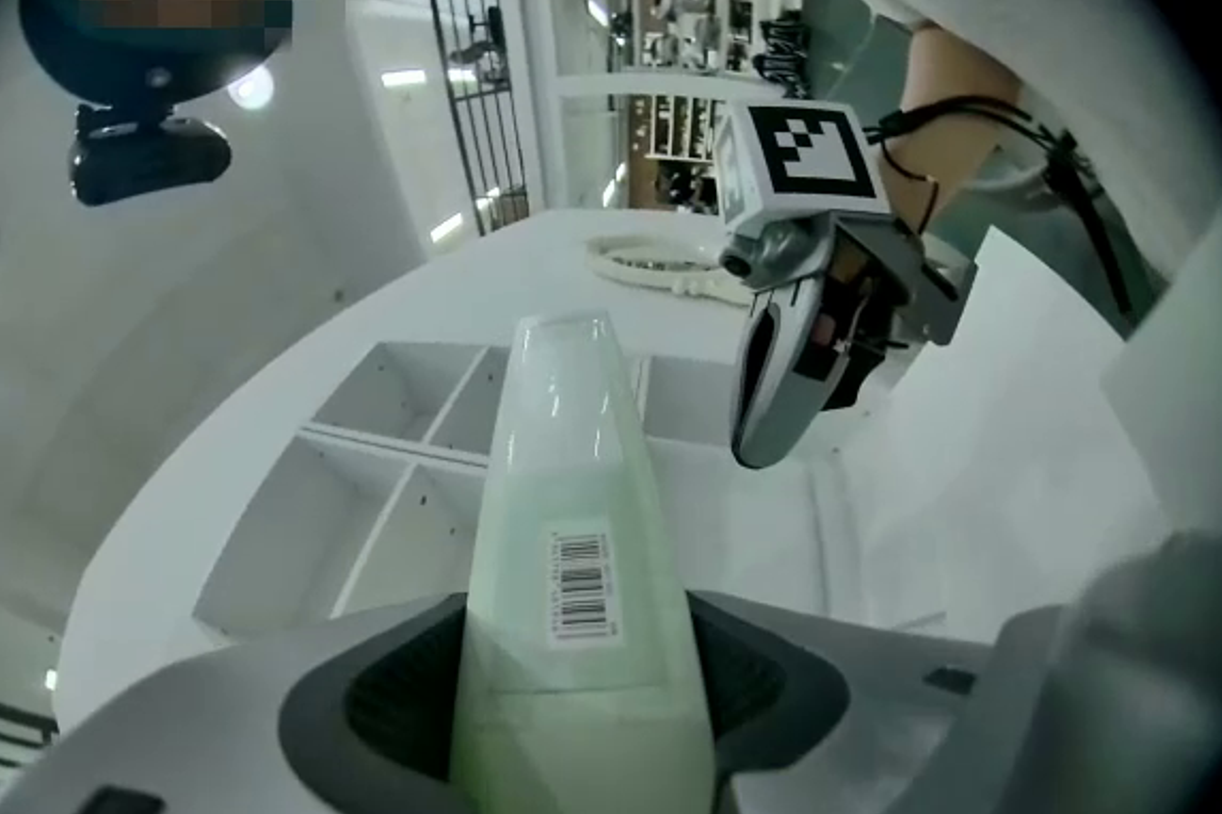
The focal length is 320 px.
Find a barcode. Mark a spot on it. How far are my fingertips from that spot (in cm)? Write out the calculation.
Where the fingertips would meet: at (592, 584), depth ~ 11.0 cm
Barcode: at (583, 610), depth ~ 8.6 cm
Forward = object depth - fingertip depth = 8.6 - 11.0 = -2.4 cm
Right of the fingertips ~ -0.4 cm
Down from the fingertips ~ -0.3 cm
Distance = sqrt(forward**2 + right**2 + down**2) = sqrt((-2.4)**2 + (-0.4)**2 + (-0.3)**2) = 2.5 cm
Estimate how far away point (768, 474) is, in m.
0.677
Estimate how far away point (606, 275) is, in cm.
123.4
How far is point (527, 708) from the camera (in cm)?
6.9
